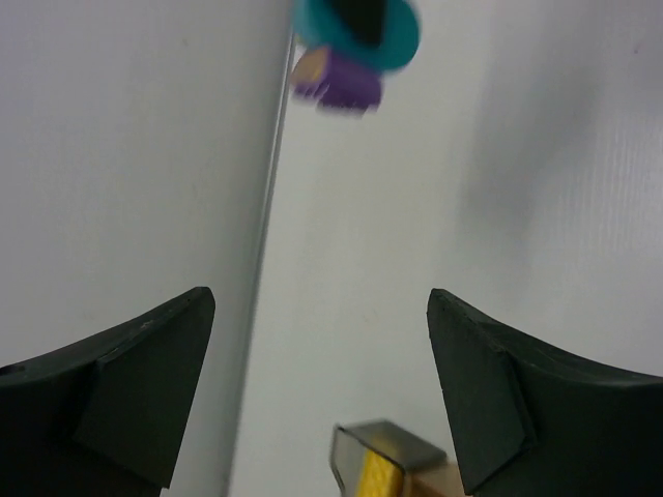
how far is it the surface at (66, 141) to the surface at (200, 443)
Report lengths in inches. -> 18.7 in
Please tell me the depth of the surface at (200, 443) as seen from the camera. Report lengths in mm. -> That's 635 mm.
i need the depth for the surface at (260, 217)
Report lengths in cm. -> 66.6 cm, roughly.
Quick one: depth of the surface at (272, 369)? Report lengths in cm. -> The depth is 54.8 cm.
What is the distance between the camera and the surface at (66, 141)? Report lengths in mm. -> It's roughly 491 mm from the lens.
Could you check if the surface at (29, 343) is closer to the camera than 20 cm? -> No
